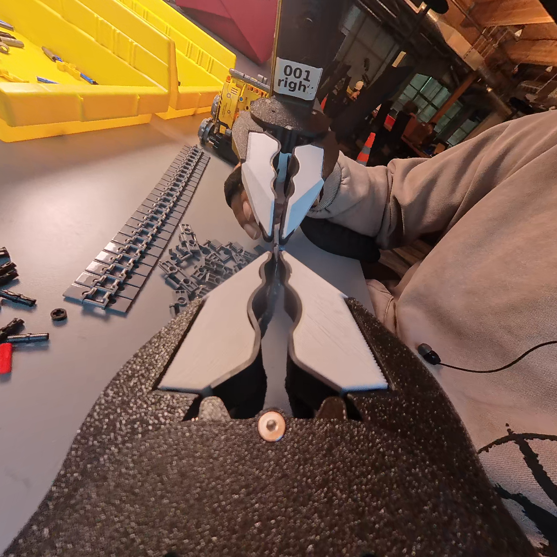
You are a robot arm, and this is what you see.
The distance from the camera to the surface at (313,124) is 0.21m.
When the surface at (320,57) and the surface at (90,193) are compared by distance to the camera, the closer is the surface at (320,57).
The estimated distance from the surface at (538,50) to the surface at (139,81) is 6.69m.
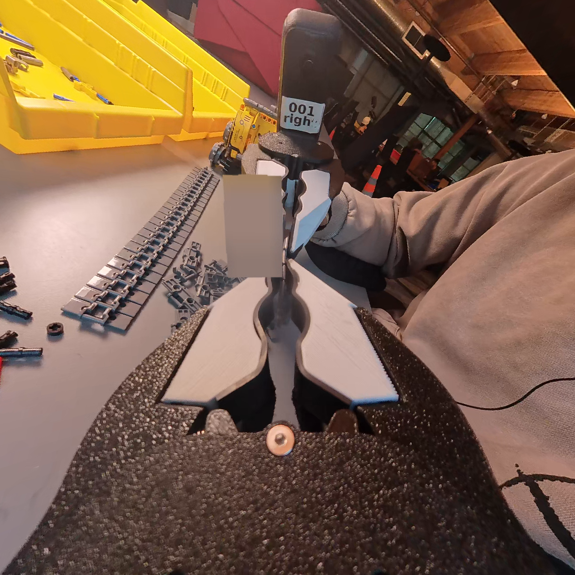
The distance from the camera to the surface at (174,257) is 0.23m.
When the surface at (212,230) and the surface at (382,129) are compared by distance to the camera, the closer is the surface at (212,230).
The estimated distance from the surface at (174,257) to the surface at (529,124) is 7.13m.
